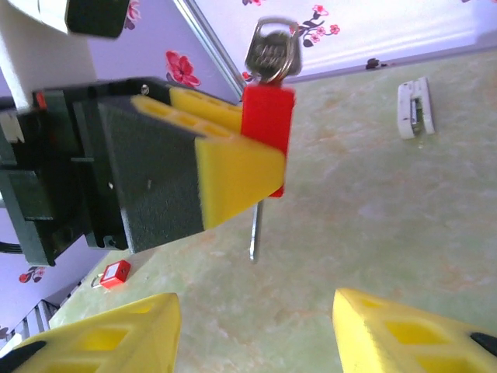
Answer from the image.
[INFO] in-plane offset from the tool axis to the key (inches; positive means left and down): [0, -3]
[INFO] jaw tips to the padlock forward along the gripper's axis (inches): 2
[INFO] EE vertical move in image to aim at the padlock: up
